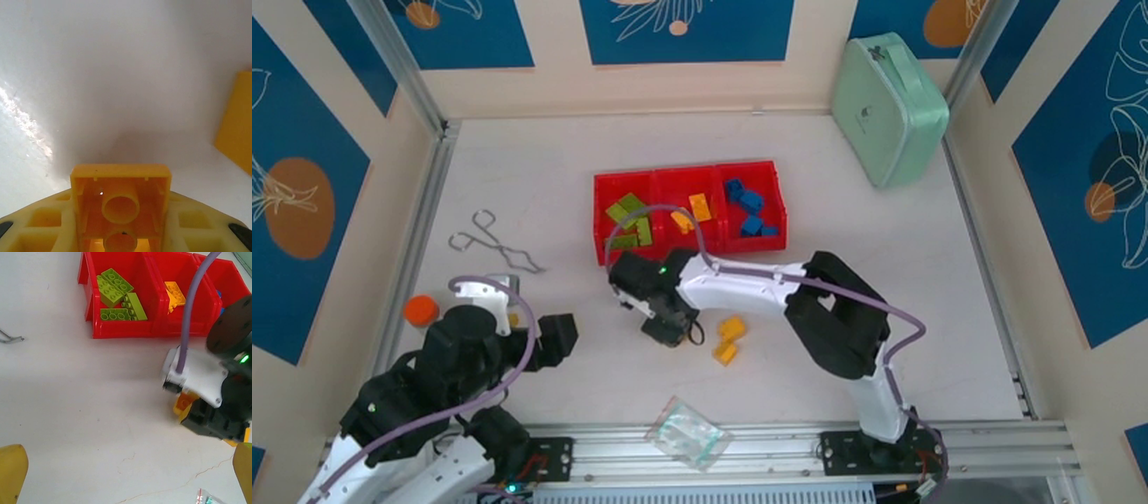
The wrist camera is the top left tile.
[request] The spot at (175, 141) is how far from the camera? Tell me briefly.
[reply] Around 10.4 centimeters.
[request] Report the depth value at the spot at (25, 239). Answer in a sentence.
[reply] Its depth is about 5.4 centimeters.
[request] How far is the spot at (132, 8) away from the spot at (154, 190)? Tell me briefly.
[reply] roughly 7.1 centimeters
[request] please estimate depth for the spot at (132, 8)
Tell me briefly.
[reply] Roughly 8.1 centimeters.
